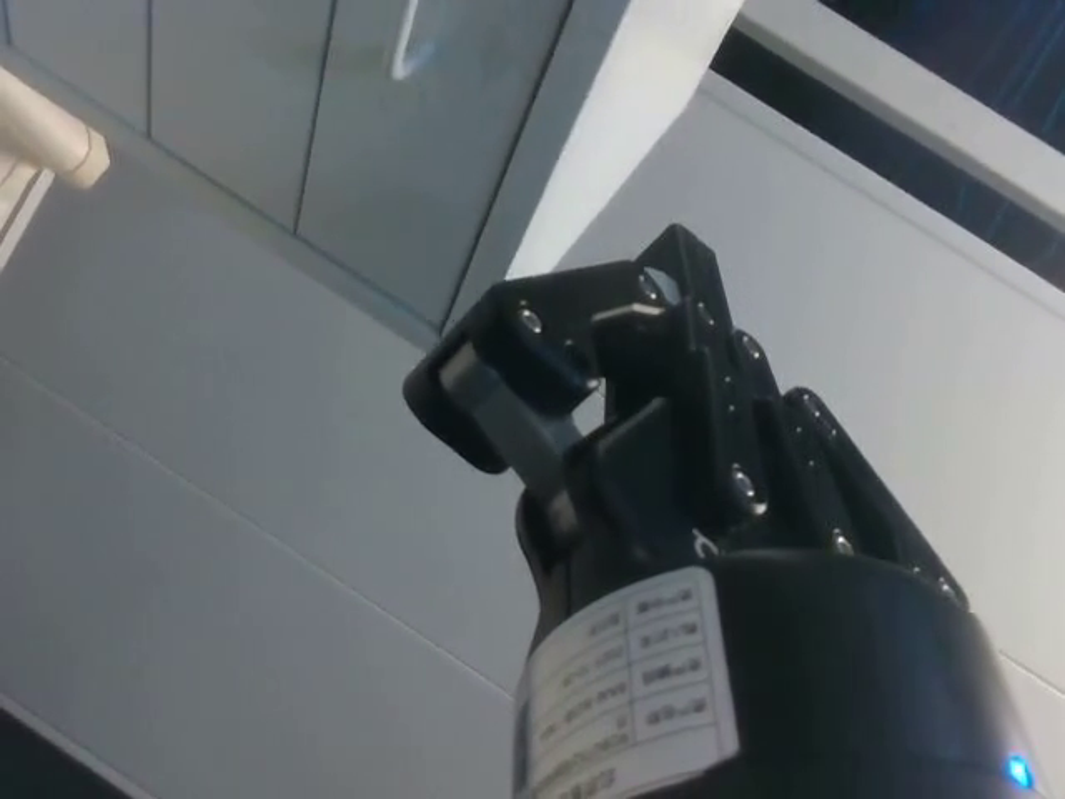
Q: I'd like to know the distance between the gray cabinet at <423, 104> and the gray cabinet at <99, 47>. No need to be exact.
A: ~6 in
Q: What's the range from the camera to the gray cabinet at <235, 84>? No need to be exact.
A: ~16 in
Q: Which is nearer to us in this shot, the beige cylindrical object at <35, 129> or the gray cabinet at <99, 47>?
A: the gray cabinet
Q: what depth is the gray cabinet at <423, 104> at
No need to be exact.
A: ~14 in
